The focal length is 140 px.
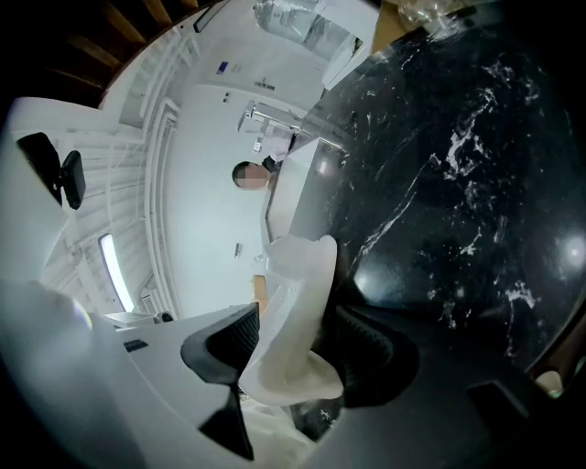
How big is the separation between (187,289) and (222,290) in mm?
849

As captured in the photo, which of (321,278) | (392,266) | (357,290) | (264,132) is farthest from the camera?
(264,132)

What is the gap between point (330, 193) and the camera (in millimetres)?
151

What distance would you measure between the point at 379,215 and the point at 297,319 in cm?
9.8

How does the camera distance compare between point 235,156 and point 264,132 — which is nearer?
point 264,132

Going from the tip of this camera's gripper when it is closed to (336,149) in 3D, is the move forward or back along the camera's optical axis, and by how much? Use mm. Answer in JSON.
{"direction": "forward", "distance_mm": 47}

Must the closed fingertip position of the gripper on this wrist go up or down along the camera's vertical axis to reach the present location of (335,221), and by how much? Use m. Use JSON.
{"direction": "up", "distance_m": 0.069}

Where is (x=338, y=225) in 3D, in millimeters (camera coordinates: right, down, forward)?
(41, -11, 129)

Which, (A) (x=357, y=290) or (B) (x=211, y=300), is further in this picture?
(B) (x=211, y=300)

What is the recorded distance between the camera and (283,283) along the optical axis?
11.6 cm

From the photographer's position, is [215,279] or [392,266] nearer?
[392,266]

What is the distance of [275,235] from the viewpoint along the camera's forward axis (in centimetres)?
45.3

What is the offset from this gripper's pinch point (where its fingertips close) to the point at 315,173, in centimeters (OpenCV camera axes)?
(3.8, -15.2, 9.6)

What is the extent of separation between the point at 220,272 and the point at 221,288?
0.456m

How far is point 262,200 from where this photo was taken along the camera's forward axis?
7.704 feet

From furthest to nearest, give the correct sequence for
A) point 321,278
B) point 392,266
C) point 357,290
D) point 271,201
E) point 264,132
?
1. point 271,201
2. point 264,132
3. point 321,278
4. point 357,290
5. point 392,266

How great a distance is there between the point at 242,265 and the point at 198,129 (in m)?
2.615

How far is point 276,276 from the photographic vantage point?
119mm

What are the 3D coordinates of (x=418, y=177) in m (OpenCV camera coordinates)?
(0.072, -0.035, 0.061)

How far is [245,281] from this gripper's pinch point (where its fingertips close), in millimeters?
3206

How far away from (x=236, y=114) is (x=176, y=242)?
251.2 cm

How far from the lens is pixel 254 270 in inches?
113.43

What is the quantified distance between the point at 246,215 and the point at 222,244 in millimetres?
740

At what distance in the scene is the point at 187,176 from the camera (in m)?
1.845

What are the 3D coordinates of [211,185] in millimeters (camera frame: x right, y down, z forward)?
(-1418, -869, 2023)

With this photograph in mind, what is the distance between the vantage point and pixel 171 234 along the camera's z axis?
2.095m

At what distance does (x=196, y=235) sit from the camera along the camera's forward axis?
2264mm
